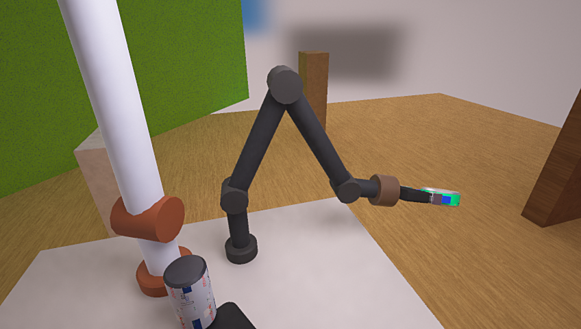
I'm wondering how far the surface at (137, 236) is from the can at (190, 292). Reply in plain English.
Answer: Measured in 3D, the distance from the can at (190, 292) to the surface at (137, 236) is 145 millimeters.
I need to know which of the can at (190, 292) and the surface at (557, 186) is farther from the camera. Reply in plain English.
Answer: As for the can at (190, 292) and the surface at (557, 186), the farther away is the surface at (557, 186).
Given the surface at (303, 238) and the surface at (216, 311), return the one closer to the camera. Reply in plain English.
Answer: Between the surface at (303, 238) and the surface at (216, 311), the lens is nearest to the surface at (216, 311).
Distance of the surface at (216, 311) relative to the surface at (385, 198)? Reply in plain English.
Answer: The surface at (385, 198) and the surface at (216, 311) sit about 404 millimeters from each other.
